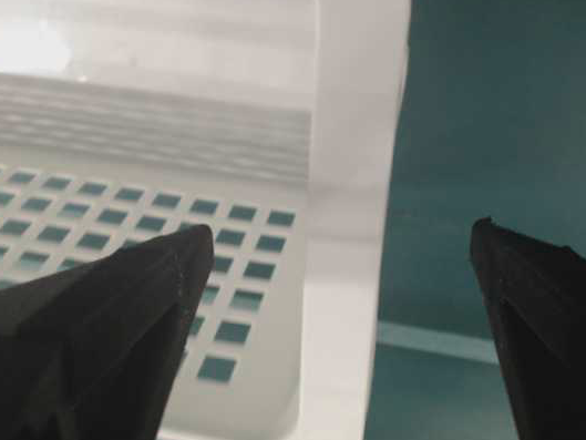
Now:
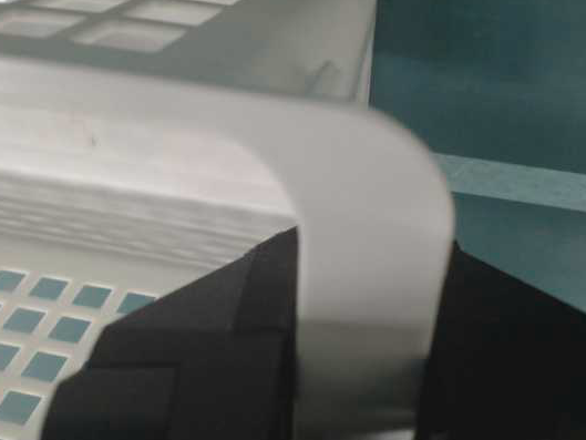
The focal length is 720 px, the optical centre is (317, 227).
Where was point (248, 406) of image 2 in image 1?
out of view
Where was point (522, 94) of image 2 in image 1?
[426, 291]
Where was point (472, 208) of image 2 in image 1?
[401, 354]
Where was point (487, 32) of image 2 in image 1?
[401, 257]
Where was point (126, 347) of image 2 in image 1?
out of view
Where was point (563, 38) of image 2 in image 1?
[447, 261]
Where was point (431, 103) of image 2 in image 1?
hidden
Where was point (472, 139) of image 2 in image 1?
[397, 314]
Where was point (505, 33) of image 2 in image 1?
[412, 258]
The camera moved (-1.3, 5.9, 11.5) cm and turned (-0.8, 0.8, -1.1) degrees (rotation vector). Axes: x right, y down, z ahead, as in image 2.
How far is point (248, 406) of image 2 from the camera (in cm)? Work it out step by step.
Same point in image 1: out of view, so can't triangulate
Depth by eye ~ 7.8 cm
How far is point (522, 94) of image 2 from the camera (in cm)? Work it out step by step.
Same point in image 1: (426, 291)
Lens distortion: small
With the camera's turn undone = (426, 291) rotated by (0.8, -0.8, 1.1) degrees = (414, 283)
Shift in y = 283 - 94 = 189 px
Pixels from centre = 283 - 227 = 56 px
Depth = (focal length * move down - pixels from centre * move ahead) / shift = (720 * 5.9 - 56 * 11.5) / 189 = (4248 - 644) / 189 = 3604 / 189 = 19.1 cm
